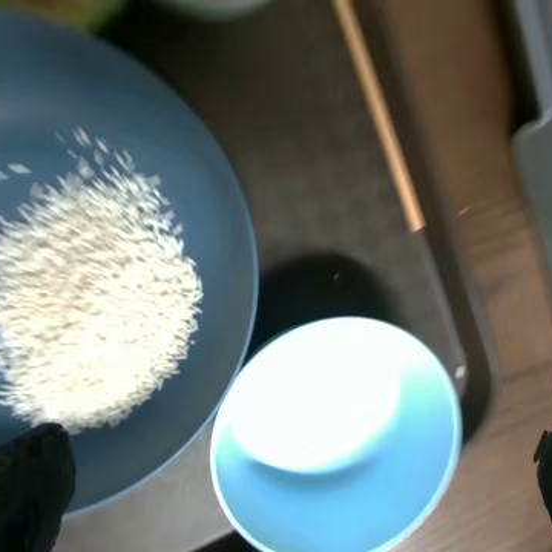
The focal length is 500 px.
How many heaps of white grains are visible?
There is one heap of white grains.

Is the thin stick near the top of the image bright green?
No, it is light brown.

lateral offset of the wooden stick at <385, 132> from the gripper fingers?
right 43 mm

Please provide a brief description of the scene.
A dark blue plate holding a heap of white grains rests beside a brightly lit light blue bowl on a dark, tray-like surface. A thin, light brown stick lies near the top, and a wood-grained surface is visible on the right. Black gripper parts appear at the left and right edges.

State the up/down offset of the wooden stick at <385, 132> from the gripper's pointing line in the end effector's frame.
up 25 mm

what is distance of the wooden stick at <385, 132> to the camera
266 mm

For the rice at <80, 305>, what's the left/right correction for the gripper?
left 108 mm

